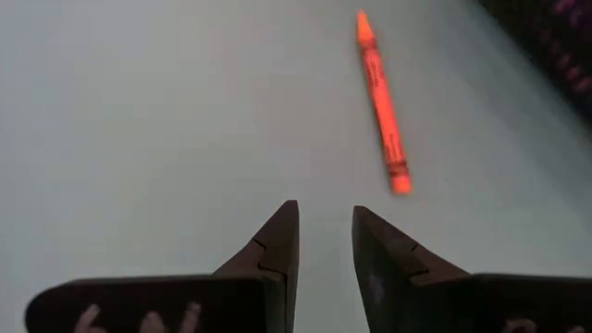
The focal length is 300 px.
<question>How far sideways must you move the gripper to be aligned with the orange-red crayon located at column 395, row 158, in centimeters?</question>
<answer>Looks like 3.7 centimeters to the right.</answer>
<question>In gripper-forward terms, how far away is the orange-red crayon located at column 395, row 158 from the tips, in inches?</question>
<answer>Estimated 1.8 inches.</answer>
